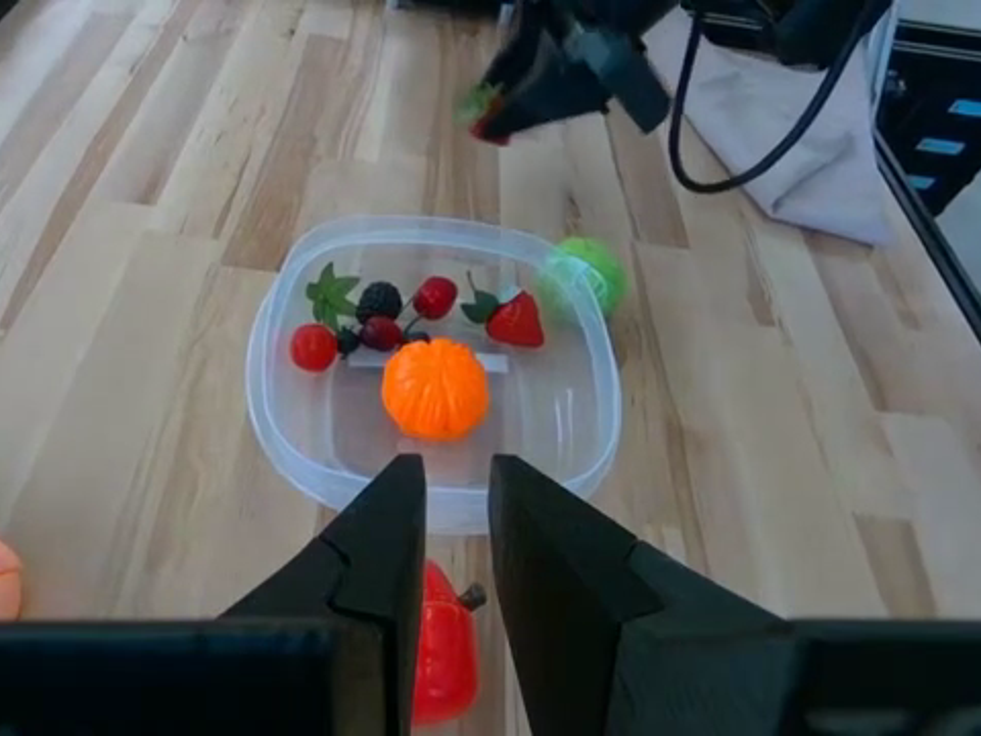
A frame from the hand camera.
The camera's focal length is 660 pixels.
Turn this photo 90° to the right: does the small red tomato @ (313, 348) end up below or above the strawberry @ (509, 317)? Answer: above
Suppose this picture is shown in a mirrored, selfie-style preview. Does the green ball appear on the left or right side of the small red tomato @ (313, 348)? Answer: left
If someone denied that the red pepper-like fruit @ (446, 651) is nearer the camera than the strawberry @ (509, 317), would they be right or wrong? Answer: wrong
